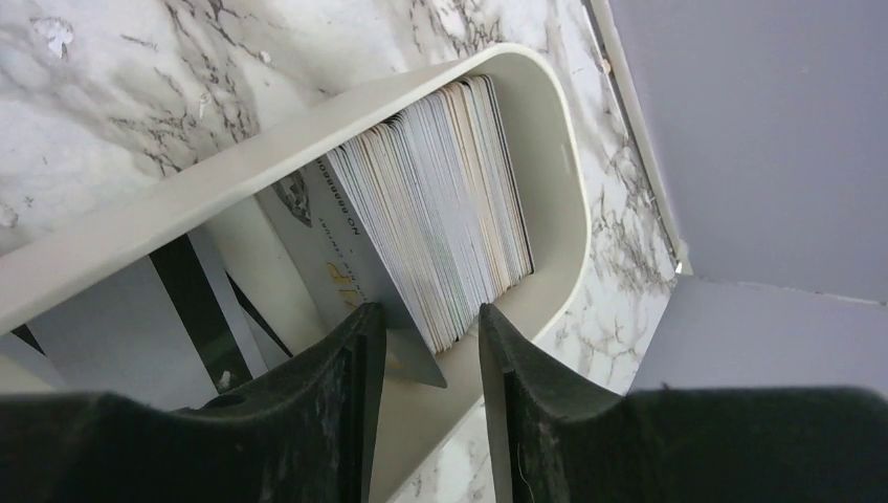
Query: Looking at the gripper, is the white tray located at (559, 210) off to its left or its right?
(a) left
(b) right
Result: b
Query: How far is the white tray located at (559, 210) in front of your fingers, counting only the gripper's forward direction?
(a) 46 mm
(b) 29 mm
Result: a
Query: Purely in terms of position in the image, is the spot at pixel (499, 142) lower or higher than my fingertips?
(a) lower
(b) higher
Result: b
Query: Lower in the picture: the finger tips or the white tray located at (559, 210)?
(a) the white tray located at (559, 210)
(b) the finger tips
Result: b
